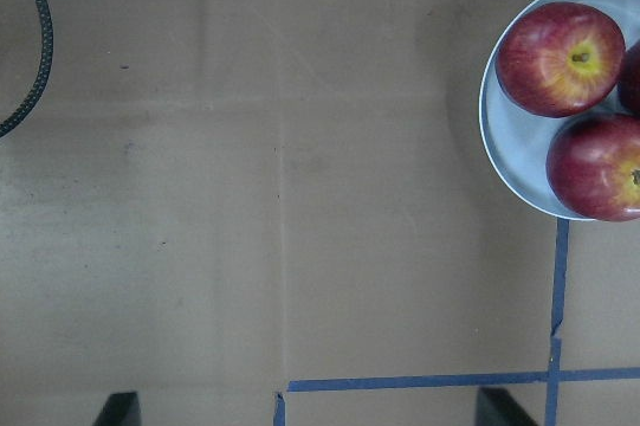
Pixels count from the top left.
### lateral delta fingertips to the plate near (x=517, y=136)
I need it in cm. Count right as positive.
18.9

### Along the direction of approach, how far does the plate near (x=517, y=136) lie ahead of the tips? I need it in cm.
29.2

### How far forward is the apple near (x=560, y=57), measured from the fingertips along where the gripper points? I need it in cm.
22.3

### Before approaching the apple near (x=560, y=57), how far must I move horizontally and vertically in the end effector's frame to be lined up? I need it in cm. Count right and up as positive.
18.4, 13.5

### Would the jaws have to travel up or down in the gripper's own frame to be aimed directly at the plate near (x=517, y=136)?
up

